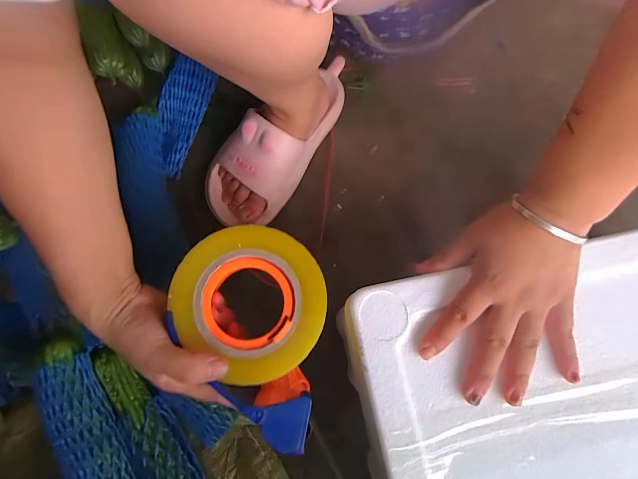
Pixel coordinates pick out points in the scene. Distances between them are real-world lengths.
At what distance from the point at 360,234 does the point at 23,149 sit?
363mm

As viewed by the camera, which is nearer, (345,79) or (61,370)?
(61,370)

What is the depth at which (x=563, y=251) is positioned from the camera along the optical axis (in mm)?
289

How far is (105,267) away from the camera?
11.44 inches

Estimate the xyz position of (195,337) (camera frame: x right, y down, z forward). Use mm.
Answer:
(-98, 78, 295)

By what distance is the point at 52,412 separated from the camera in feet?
1.237

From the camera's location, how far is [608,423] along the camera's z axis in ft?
0.955

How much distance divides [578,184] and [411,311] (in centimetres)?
15.1

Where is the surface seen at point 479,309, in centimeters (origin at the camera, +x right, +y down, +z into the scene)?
(12.6, 5.5, 29.3)

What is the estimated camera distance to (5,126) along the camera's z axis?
9.32 inches

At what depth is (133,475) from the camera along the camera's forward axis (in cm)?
39.8

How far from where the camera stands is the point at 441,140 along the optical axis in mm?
545

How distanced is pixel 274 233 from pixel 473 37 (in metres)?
0.482

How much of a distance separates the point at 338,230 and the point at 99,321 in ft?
0.997

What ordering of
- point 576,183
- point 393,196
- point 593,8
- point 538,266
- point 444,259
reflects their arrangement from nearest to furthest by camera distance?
point 576,183 < point 538,266 < point 444,259 < point 393,196 < point 593,8

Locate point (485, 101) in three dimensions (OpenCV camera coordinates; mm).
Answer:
(254, -209, 567)

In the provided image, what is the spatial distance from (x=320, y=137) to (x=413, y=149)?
13.7cm

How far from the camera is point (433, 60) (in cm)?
56.5

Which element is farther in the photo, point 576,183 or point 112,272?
point 112,272

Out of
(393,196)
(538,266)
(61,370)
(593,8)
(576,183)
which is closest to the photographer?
(576,183)

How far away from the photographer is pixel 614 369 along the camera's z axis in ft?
0.992

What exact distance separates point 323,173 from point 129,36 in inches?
12.46

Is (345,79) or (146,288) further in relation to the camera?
(345,79)
